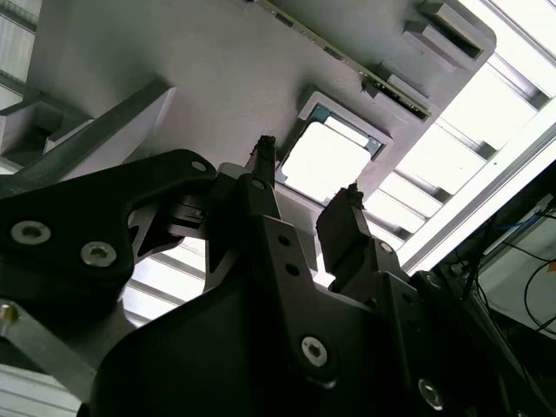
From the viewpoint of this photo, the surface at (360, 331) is 3.2 inches away.
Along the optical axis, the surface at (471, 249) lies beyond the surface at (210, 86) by 39.8 inches.
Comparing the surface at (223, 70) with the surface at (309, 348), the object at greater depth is the surface at (223, 70).
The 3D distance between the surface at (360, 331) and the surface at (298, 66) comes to 6.1 inches.
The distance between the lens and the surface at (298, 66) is 7.6 inches.
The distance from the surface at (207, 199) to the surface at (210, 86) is 4.6 inches.
